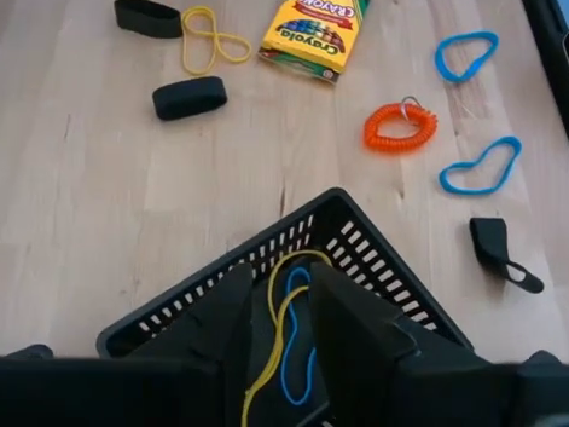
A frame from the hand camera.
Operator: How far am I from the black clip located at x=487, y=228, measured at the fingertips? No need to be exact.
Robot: 22 centimetres.
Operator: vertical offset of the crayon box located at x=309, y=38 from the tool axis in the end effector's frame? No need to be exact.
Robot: 8 centimetres up.
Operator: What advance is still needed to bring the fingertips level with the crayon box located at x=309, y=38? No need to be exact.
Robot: 26 centimetres.
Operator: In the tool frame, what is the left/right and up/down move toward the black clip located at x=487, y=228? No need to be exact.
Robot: 16 centimetres right, 5 centimetres down.
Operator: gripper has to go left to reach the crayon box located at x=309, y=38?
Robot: No.
